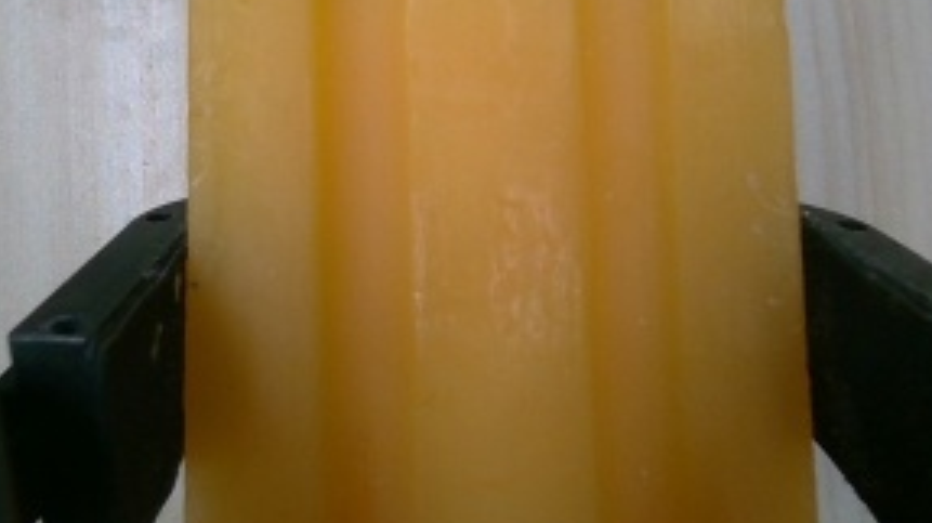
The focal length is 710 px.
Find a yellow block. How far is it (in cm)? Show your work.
Location: (488, 216)
Endpoints: (189, 220), (797, 220)
Apparent span = 797 - 189 = 608 px
Physical span ≈ 6.6 cm
Depth = focal length · physical span / apparent span = 710 · 6.6 / 608 = 7.7 cm
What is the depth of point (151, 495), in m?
0.073
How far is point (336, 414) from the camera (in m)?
0.075
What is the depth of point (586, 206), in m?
0.075
